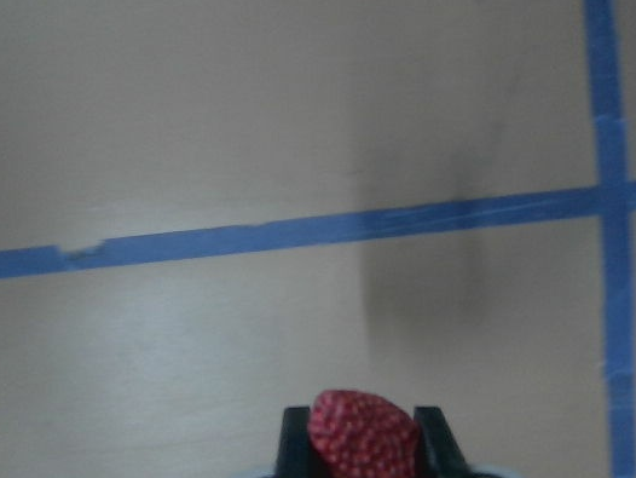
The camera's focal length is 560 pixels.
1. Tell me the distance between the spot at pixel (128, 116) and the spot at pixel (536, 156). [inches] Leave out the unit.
5.5
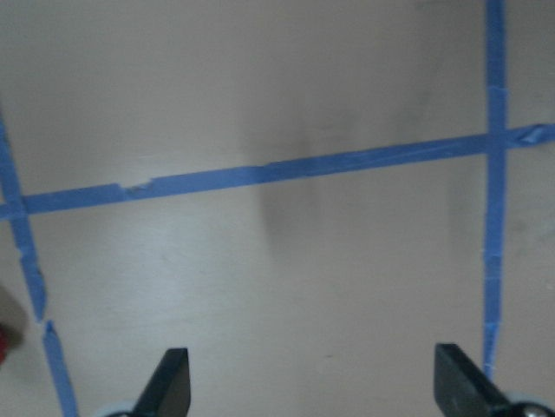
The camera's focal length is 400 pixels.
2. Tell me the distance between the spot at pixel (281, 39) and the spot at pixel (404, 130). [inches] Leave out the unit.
2.9
